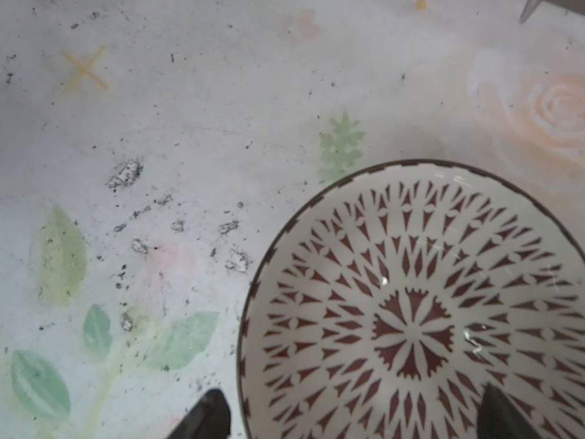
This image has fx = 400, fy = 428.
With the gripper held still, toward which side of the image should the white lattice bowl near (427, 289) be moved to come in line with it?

left

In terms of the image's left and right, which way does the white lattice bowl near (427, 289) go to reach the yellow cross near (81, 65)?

left

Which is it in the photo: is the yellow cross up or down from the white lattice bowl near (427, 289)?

up

